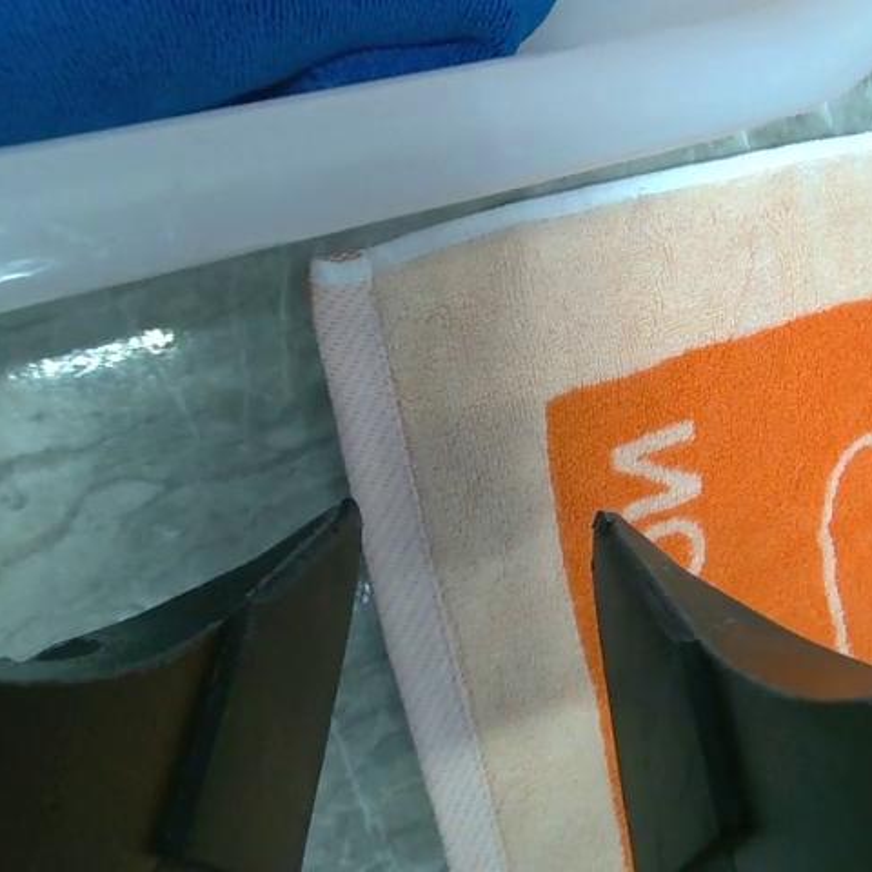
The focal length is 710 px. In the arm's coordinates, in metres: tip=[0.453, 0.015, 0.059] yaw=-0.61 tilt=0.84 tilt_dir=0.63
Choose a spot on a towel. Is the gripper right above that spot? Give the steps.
Towel: pixel (19, 71)
Going straight down, the gripper lands at: (426, 491)
Gap right in the picture ≈ -0.074 m
Gap up in the picture ≈ 0.075 m
Picture right, in the arm's axes = (cos(yaw), sin(yaw)) = (cos(-0.61), sin(-0.61)) = (0.820, -0.573)
Picture up, in the arm's axes = (-sin(yaw), cos(yaw)) = (0.573, 0.820)
Move = gap right × picture right + gap up × picture up = -0.074 × (0.820, -0.573) + 0.075 × (0.573, 0.820) = (-0.018, 0.104) m
Target = tip + move = (0.453, 0.015) + (-0.018, 0.104) = (0.435, 0.119) m
Length of the move = √((-0.018)² + 0.104²) = 0.106 m
Lined up (within 0.02 m)? 0.106 ≥ 0.02, so no
